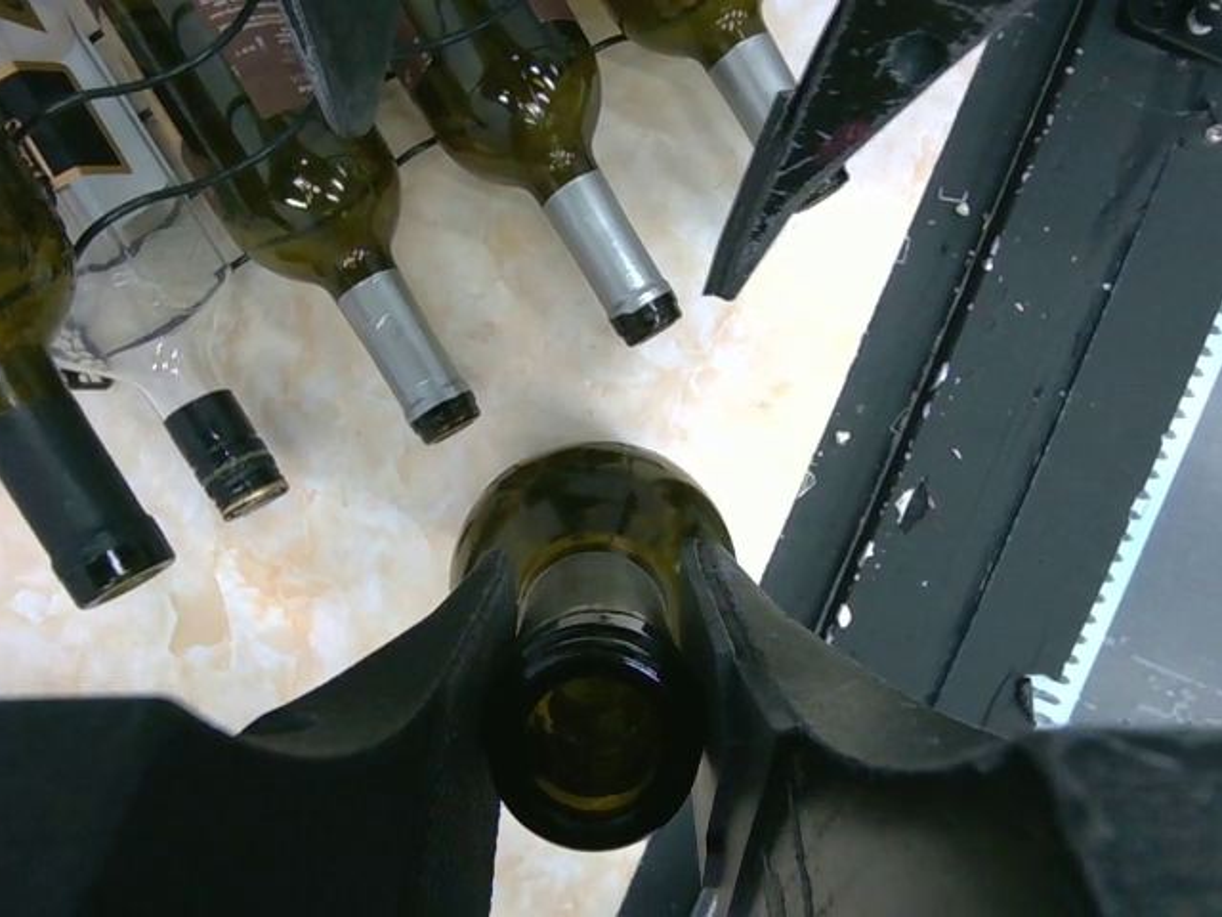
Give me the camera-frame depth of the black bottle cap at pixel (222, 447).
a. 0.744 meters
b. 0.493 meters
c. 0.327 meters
c.
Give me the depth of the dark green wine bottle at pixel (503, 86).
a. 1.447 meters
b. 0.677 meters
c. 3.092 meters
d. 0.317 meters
d.
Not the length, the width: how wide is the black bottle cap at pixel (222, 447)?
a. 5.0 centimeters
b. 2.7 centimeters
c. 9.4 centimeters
b.
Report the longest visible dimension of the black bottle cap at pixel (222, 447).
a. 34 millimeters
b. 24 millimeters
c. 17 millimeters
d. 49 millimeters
d.
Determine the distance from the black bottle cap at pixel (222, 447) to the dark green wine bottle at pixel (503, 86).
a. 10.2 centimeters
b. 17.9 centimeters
b.
